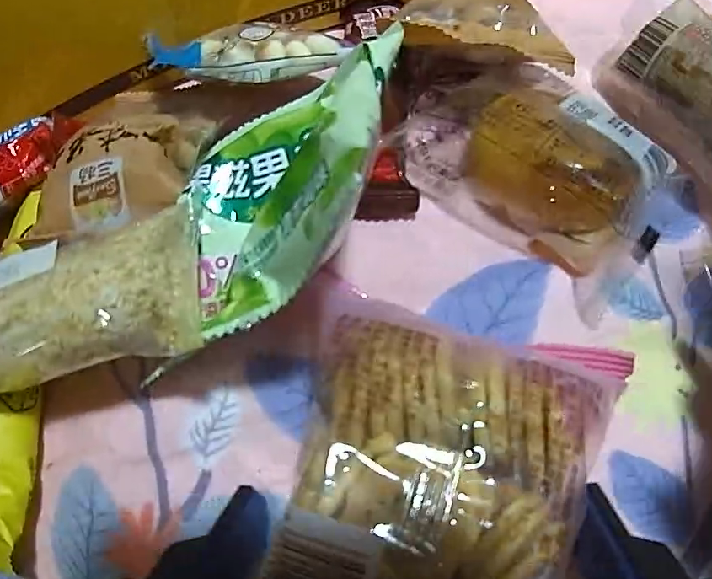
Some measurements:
From the viewpoint of this photo, pixel (578, 536) is 9.2 centimetres away.
Ranking pixel (93, 136) and pixel (29, 518) by depth, the farther comes out as pixel (93, 136).
The estimated depth of pixel (585, 106) from the camera is 13.8 centimetres.
The z-distance from the camera to pixel (459, 198) is 14.9 centimetres.
From the camera, pixel (287, 63) is more distant than pixel (249, 138) by 2.4 centimetres.
